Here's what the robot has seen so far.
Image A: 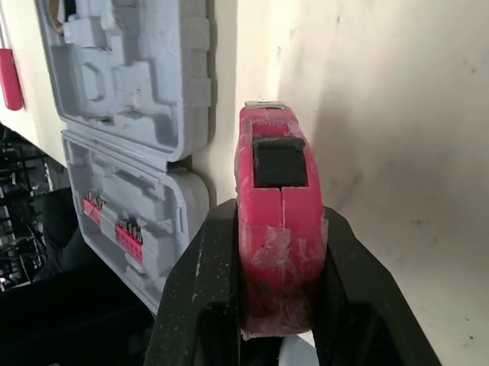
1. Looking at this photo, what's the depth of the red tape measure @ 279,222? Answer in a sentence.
Relative to the camera, the red tape measure @ 279,222 sits at a depth of 6.1 cm.
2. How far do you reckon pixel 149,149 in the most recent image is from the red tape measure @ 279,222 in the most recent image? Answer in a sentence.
The distance from pixel 149,149 in the most recent image to the red tape measure @ 279,222 in the most recent image is 13.6 cm.
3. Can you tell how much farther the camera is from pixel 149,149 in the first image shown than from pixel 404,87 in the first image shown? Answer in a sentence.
The depth gap between pixel 404,87 in the first image shown and the farther pixel 149,149 in the first image shown is 8.3 cm.
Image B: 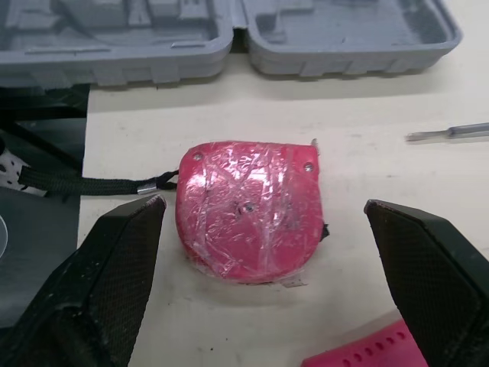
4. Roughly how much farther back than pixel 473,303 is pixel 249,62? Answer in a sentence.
Measured from the camera, pixel 249,62 sits behind pixel 473,303 by 10.6 cm.
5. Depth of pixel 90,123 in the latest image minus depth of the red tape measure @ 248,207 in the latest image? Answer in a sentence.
The distance from the camera to pixel 90,123 in the latest image exceeds that to the red tape measure @ 248,207 in the latest image by 3.2 cm.
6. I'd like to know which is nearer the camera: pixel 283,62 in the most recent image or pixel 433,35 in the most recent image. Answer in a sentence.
Between pixel 283,62 in the most recent image and pixel 433,35 in the most recent image, the lens is nearest to pixel 283,62 in the most recent image.
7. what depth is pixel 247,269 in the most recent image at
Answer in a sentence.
The estimated depth of pixel 247,269 in the most recent image from the camera is 10.2 cm.
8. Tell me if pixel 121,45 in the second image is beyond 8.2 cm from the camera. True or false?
True.
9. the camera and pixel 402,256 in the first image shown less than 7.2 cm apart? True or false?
False.
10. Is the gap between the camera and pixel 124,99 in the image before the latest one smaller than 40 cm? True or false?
True.
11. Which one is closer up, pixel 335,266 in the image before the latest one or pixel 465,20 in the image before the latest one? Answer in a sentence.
Of pixel 335,266 in the image before the latest one and pixel 465,20 in the image before the latest one, nearest the camera position is pixel 335,266 in the image before the latest one.
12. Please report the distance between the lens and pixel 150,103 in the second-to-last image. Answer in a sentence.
Pixel 150,103 in the second-to-last image has a depth from the camera of 17.9 cm.
